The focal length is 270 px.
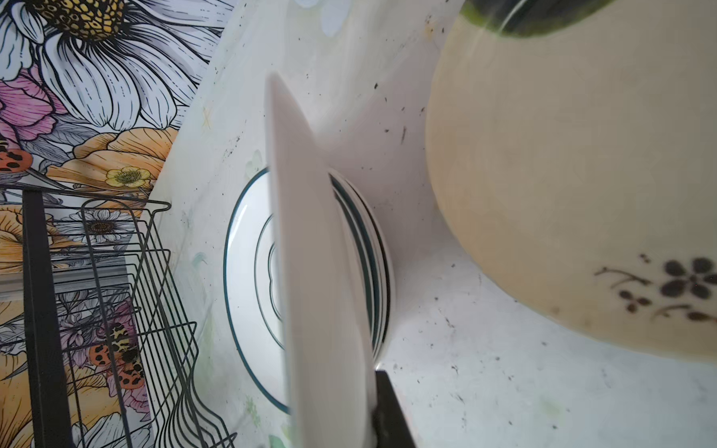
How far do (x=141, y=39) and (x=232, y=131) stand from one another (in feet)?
0.446

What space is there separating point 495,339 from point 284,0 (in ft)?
1.032

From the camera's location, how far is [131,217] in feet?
1.854

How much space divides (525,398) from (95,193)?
0.655 metres

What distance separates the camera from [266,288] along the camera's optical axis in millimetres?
245

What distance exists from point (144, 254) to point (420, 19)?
0.580 metres

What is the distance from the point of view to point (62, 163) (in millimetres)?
400

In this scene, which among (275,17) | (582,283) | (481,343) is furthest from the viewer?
(275,17)

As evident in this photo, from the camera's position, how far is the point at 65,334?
23.04 inches

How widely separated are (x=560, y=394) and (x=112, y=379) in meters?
0.850

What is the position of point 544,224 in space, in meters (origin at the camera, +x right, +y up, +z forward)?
(0.077, 0.000, 0.110)

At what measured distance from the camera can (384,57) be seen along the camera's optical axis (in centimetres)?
19.1

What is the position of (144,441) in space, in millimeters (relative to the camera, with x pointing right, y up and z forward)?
(-480, -456, 586)

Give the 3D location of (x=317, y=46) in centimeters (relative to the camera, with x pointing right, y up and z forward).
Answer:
(-3.5, 14.0, 23.3)

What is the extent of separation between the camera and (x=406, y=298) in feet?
0.594

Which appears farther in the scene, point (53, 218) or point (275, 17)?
point (53, 218)

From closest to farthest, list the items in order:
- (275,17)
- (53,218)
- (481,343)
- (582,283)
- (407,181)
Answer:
(582,283) < (481,343) < (407,181) < (275,17) < (53,218)

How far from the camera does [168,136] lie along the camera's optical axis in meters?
0.435

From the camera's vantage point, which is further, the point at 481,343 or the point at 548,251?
the point at 481,343

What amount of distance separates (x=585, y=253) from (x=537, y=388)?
7.7cm

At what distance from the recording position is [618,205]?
0.320 ft

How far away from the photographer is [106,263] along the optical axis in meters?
0.666

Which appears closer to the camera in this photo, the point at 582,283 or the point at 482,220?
the point at 582,283
